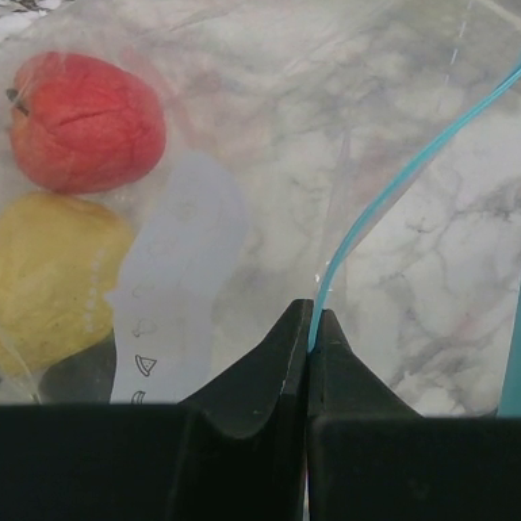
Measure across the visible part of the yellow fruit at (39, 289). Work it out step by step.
Real span ~ 8.3 cm
Edges: (19, 374), (61, 196)
Apparent span = sqrt((61 - 19)**2 + (374 - 196)**2) = 183 px
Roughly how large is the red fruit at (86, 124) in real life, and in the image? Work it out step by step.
Real span ~ 6.2 cm
Edges: (86, 56), (86, 192)
Apparent span = 192 - 56 = 136 px
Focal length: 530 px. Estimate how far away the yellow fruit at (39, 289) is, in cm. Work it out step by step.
Depth = focal length * real span / apparent span = 530 * 8.3 / 183 = 24.0 cm
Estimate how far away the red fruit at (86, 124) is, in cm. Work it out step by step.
Depth = focal length * real span / apparent span = 530 * 6.2 / 136 = 24.2 cm
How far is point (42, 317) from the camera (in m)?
0.230
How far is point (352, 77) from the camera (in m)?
0.371
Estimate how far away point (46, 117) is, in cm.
22.5
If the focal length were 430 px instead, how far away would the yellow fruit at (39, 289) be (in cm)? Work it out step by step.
Depth = focal length * real span / apparent span = 430 * 8.3 / 183 = 19.5 cm
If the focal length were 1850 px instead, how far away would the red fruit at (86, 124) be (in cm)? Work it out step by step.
Depth = focal length * real span / apparent span = 1850 * 6.2 / 136 = 84.3 cm
